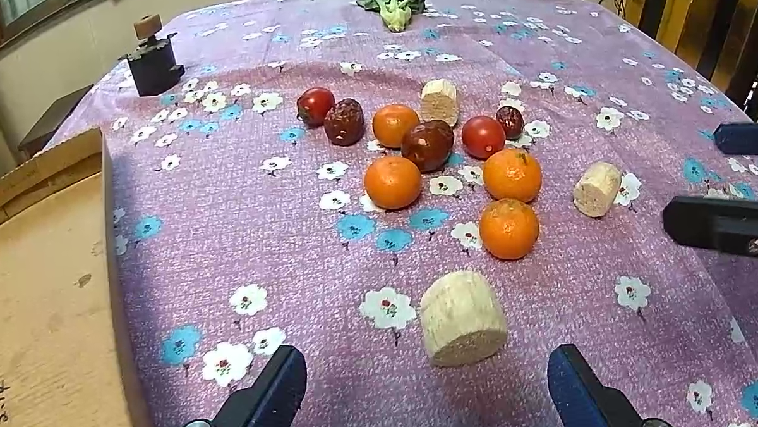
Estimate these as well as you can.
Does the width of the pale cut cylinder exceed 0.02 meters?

Yes

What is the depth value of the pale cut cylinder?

About 0.149 meters

